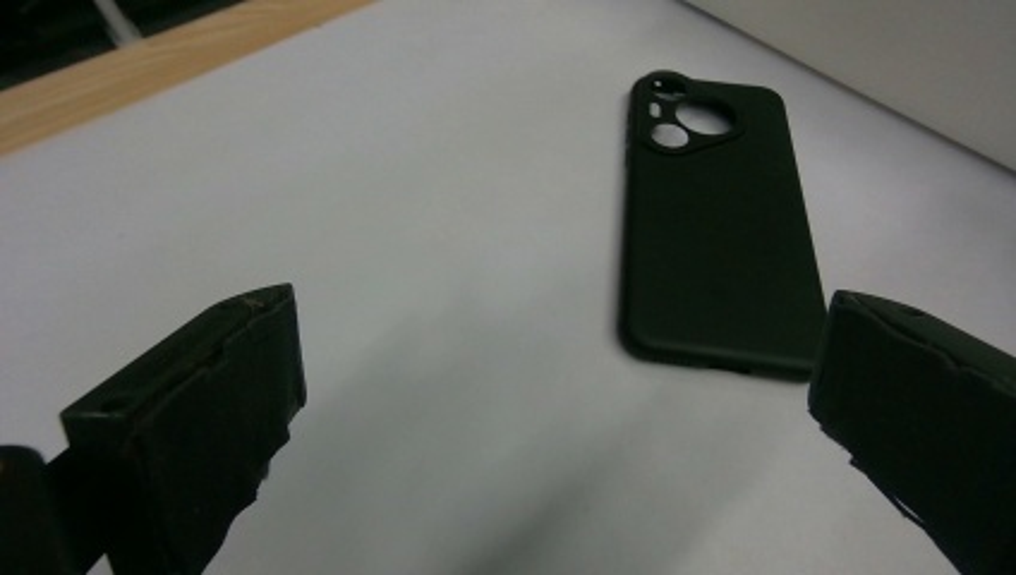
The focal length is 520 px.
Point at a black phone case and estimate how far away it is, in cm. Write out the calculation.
Location: (722, 286)
Edge pixels: (623, 221), (807, 229)
Size in the image = √((807 − 623)² + (229 − 221)²) = 184 px
True size ≈ 7.6 cm
Distance from the camera = focal length × true size / size in the image = 520 × 7.6 / 184 = 21.5 cm
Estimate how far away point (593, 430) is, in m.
0.178
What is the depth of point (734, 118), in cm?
25.6
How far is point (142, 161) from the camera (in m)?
0.249
